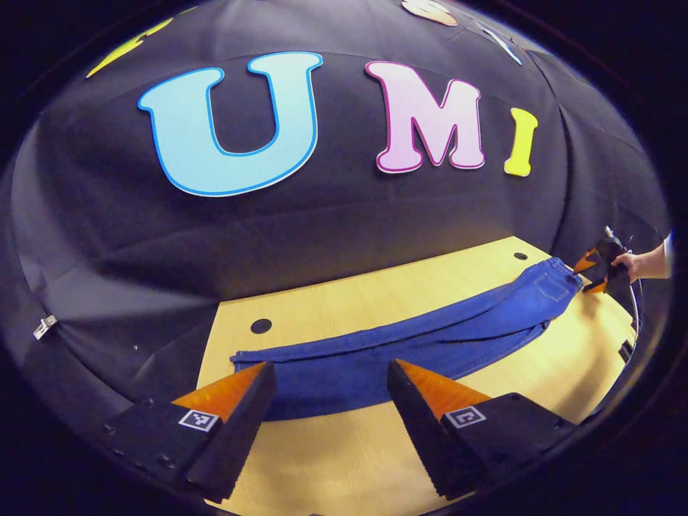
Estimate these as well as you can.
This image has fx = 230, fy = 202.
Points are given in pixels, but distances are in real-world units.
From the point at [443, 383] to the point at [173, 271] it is 22 inches.
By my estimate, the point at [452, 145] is 17 inches from the camera.
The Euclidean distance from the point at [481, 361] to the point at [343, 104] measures 24 inches.
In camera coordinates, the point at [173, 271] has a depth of 17 inches.
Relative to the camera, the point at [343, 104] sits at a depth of 13 inches.
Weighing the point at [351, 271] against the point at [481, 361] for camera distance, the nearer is the point at [481, 361].
